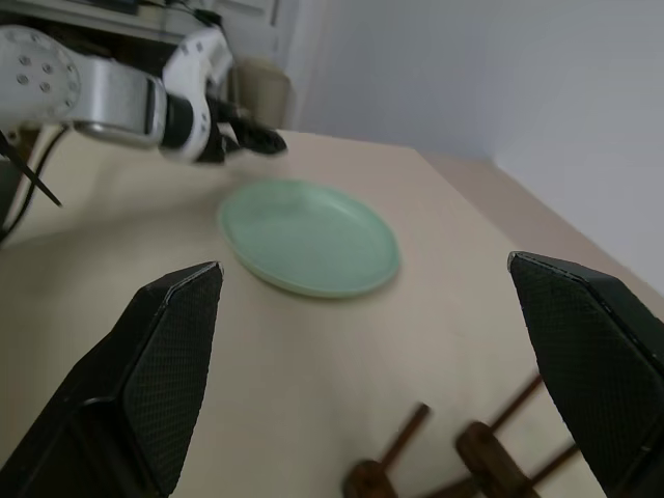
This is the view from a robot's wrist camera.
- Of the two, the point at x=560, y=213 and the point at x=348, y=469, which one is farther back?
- The point at x=560, y=213.
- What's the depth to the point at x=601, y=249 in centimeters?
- Roughly 64.6 cm.
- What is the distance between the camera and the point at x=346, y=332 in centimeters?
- Roughly 35.5 cm.
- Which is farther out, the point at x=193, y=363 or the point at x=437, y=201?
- The point at x=437, y=201.
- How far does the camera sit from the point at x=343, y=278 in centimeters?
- Roughly 41.1 cm.
